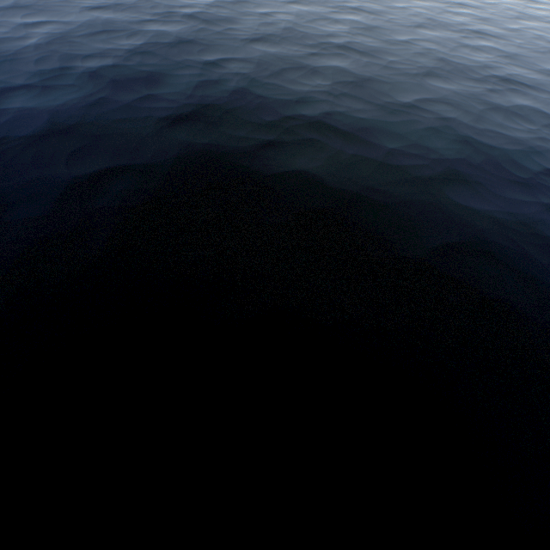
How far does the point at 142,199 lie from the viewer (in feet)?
51.2

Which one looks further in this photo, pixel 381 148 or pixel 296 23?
pixel 296 23

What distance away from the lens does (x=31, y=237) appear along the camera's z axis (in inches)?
529

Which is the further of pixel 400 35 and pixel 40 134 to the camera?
pixel 400 35

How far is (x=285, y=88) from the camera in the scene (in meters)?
25.6

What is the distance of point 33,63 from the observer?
23.9 meters

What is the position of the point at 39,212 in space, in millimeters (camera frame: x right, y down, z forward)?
(-12351, -3262, 14398)

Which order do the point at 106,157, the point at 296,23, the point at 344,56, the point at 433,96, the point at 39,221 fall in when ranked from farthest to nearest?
the point at 296,23
the point at 344,56
the point at 433,96
the point at 106,157
the point at 39,221

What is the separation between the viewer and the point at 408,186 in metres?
18.8

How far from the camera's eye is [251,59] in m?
28.8

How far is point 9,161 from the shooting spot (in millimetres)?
16422

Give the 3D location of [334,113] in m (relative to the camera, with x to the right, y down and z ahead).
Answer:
(5.13, -13.84, 23.62)

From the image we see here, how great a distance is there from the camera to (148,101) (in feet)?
72.0

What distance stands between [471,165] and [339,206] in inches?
492

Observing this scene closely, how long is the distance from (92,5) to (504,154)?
48.8 meters

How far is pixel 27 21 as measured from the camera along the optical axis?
29.2 m

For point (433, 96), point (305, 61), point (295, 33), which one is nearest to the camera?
point (433, 96)

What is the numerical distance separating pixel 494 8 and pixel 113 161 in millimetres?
82960

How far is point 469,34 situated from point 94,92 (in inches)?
2137

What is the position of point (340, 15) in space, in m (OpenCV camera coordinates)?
(10.12, -40.03, 42.34)

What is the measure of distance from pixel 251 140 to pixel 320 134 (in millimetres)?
5560

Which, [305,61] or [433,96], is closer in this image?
[433,96]

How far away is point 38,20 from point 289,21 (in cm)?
2962
